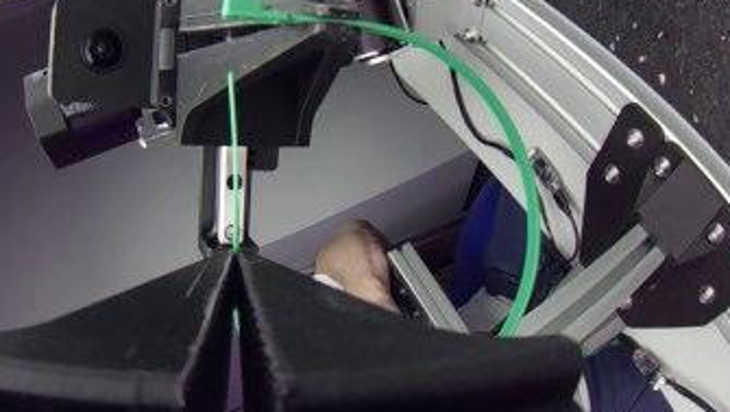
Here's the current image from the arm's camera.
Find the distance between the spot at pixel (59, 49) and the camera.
16.0 cm
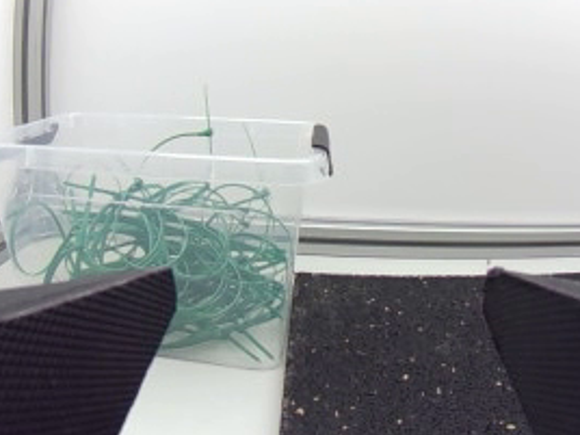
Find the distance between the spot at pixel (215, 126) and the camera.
47.4 cm
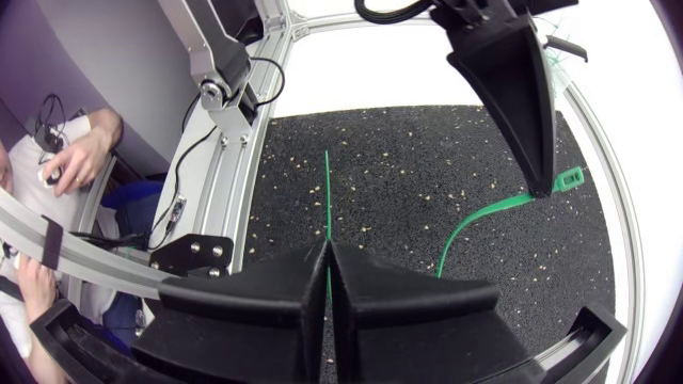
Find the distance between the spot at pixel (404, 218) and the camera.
28.6 cm
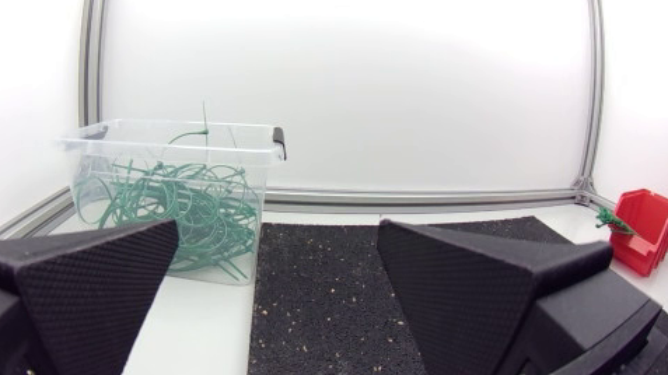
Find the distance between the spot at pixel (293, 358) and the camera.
25.7 cm
